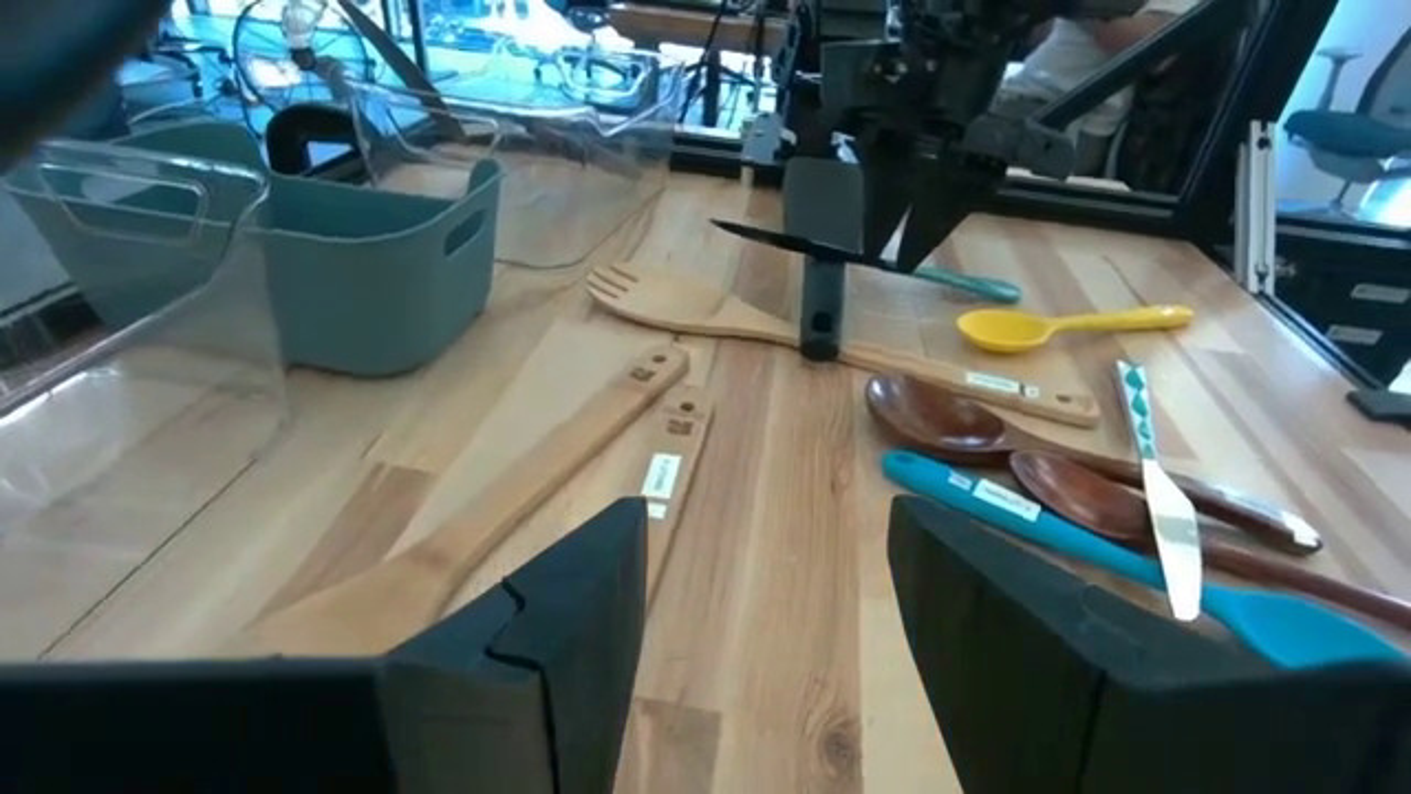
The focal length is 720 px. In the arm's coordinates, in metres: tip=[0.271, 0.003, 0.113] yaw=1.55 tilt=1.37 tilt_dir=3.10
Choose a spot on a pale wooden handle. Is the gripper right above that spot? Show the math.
Pale wooden handle: pixel (1065, 406)
Going straight down, the gripper lands: below the picture
Error right in the picture ≈ 0.196 m
Error up in the picture ≈ 0.249 m
Picture right, in the arm's axes = (cos(yaw), sin(yaw)) = (cos(1.55), sin(1.55)) = (0.021, 1.000)
Picture up, in the arm's axes = (-sin(yaw), cos(yaw)) = (-1.000, 0.021)
Move = error right × picture right + error up × picture up = 0.196 × (0.021, 1.000) + 0.249 × (-1.000, 0.021) = (-0.245, 0.201) m
Target = tip + move = (0.271, 0.003) + (-0.245, 0.201) = (0.026, 0.204) m
Distance to move = √((-0.245)² + 0.201²) = 0.317 m
Lined up (within 0.02 m)? 0.317 ≥ 0.02, so no
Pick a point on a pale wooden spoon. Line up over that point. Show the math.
Pale wooden spoon: pixel (669, 301)
Going straight down, the gripper lands: below the picture
Error right in the picture ≈ -0.027 m
Error up in the picture ≈ 0.340 m
Picture right, in the arm's axes = (cos(yaw), sin(yaw)) = (cos(1.55), sin(1.55)) = (0.021, 1.000)
Picture up, in the arm's axes = (-sin(yaw), cos(yaw)) = (-1.000, 0.021)
Move = error right × picture right + error up × picture up = -0.027 × (0.021, 1.000) + 0.340 × (-1.000, 0.021) = (-0.341, -0.020) m
Target = tip + move = (0.271, 0.003) + (-0.341, -0.020) = (-0.070, -0.017) m
Distance to move = √((-0.341)² + (-0.020)²) = 0.342 m
Lined up to begin with (within 0.02 m)? 0.342 ≥ 0.02, so no
